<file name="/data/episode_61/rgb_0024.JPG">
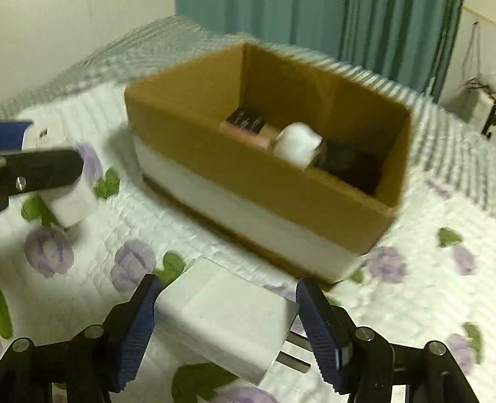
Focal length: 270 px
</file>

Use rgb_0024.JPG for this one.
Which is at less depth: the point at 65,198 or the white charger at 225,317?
the white charger at 225,317
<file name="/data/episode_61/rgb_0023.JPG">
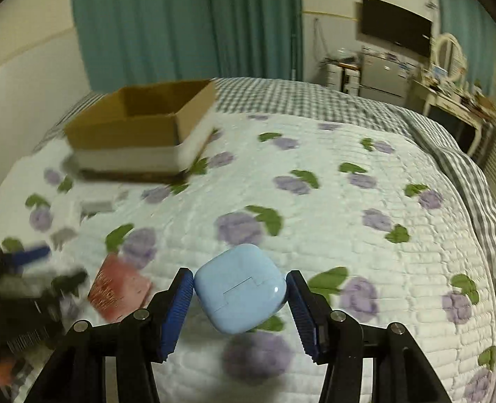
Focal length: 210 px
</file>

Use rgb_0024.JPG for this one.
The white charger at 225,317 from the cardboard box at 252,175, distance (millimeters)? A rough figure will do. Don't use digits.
ninety-two millimetres
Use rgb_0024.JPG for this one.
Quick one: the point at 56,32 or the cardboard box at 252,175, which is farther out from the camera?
the point at 56,32
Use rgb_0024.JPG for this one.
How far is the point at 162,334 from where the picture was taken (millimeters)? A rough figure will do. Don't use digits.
one hundred sixty-two millimetres
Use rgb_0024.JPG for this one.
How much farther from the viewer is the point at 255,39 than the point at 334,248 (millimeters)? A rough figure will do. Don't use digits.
five hundred ten millimetres
